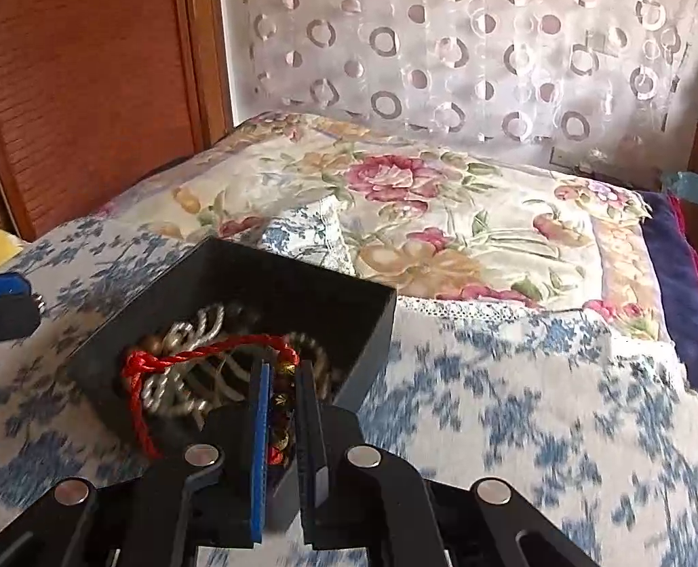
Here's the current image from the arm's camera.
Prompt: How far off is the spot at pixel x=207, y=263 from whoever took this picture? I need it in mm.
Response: 259 mm

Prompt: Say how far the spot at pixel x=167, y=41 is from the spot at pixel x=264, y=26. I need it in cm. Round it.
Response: 106 cm

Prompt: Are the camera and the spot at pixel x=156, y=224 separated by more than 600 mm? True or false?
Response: true

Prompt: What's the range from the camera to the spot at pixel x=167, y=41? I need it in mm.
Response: 1010 mm

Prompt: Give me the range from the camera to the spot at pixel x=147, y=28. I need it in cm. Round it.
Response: 92 cm

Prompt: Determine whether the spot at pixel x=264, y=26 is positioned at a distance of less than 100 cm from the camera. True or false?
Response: false

